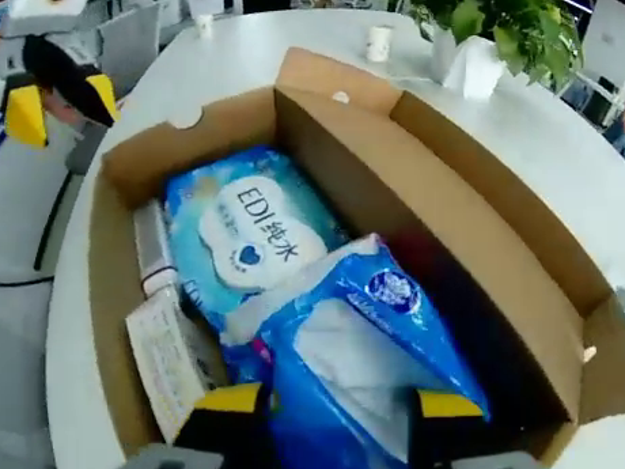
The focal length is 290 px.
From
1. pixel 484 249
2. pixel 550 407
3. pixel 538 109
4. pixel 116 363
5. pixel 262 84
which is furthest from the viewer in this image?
pixel 538 109

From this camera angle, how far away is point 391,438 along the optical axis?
83mm

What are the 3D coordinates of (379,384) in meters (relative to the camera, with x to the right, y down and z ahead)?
(0.025, 0.058, 0.098)

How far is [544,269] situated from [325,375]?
21.0cm

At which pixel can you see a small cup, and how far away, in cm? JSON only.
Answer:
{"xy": [379, 42], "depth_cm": 48.5}

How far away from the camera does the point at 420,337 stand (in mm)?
99

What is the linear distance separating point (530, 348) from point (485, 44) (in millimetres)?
485

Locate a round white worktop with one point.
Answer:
(624, 177)

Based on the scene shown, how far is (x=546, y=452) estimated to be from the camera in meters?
0.056

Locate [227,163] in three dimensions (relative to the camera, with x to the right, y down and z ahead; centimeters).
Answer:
(-7.3, -6.1, 23.3)

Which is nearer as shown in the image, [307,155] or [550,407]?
[550,407]

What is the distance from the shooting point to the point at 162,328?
117 millimetres

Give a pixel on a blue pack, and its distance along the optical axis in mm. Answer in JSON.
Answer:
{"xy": [359, 381], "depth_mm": 100}

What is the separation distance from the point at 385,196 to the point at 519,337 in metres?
0.096

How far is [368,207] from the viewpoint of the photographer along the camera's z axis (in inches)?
6.34

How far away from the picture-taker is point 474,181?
23.5cm

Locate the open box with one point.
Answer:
(488, 231)

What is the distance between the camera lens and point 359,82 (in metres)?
0.253

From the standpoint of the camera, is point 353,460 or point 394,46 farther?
point 394,46

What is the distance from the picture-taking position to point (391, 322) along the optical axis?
102mm

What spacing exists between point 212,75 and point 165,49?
49.2 centimetres
